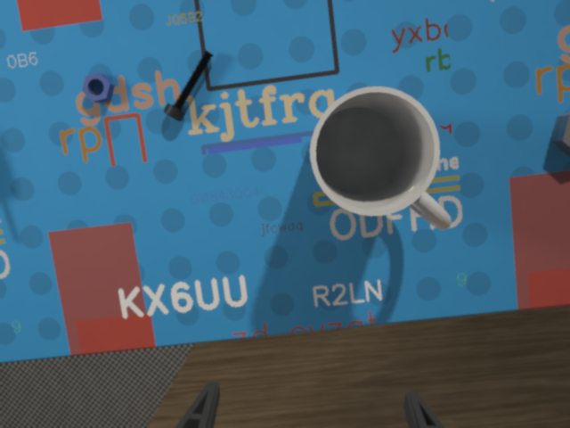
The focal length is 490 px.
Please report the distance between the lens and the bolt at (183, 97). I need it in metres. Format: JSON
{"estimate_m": 0.367}
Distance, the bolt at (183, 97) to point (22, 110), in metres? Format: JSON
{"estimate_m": 0.130}
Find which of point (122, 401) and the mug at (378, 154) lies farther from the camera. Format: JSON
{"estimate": "point (122, 401)"}
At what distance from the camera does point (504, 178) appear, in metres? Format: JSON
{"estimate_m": 0.375}
